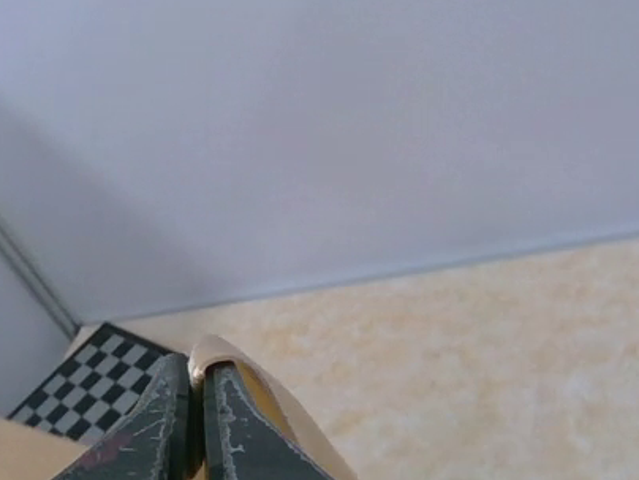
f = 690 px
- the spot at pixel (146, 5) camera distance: 32.9 inches
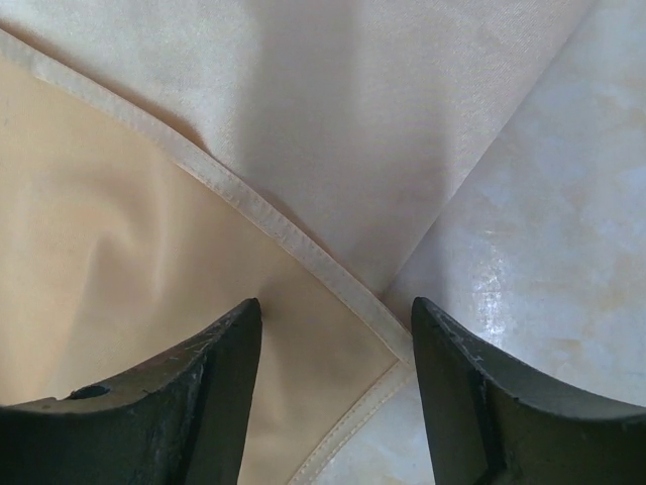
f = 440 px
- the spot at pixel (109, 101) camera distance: 6.0 inches
